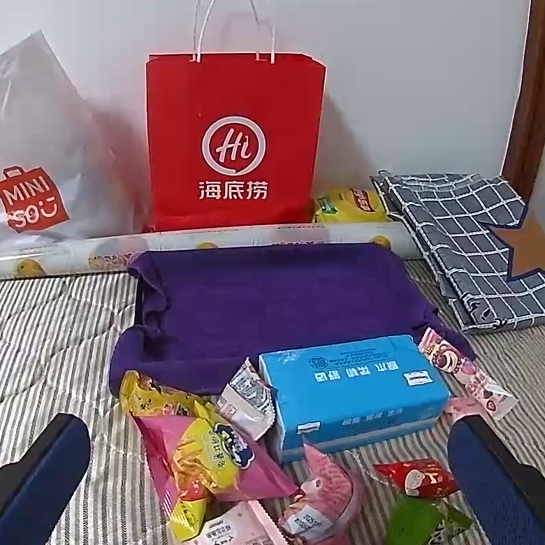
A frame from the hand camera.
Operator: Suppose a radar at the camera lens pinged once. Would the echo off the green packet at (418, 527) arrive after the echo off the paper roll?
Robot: no
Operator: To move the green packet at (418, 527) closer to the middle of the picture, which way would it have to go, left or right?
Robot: left
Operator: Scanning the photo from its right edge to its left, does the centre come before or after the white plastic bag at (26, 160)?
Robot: before
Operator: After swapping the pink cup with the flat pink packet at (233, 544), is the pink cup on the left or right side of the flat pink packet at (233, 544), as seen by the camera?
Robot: left
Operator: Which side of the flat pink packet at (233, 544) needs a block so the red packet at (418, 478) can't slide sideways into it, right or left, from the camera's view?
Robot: right
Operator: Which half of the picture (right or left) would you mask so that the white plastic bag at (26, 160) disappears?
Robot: left
